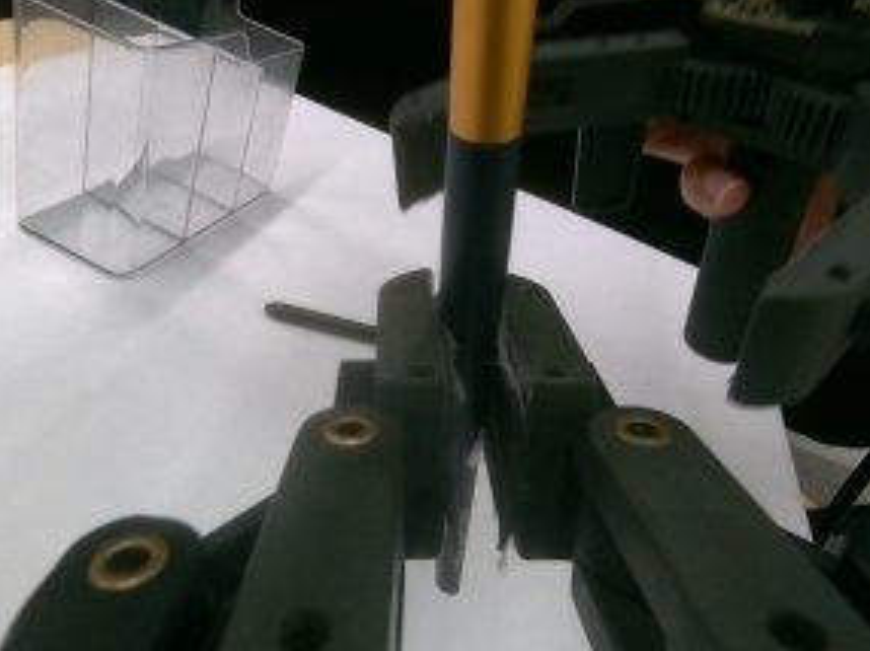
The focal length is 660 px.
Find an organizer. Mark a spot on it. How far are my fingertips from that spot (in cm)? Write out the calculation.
Where the fingertips would meet: at (452, 330), depth ≈ 11.4 cm
Organizer: at (150, 111), depth ≈ 24.2 cm
Forward = object depth - fingertip depth = 24.2 - 11.4 = 12.8 cm
Right of the fingertips ≈ -10.0 cm
Down from the fingertips ≈ -7.2 cm
Distance = sqrt(forward^2 + right^2 + down^2) = sqrt(12.8^2 + (-10.0)^2 + (-7.2)^2) = 17.8 cm
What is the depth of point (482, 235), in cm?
6.7
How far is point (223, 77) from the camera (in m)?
0.274
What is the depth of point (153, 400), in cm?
23.2
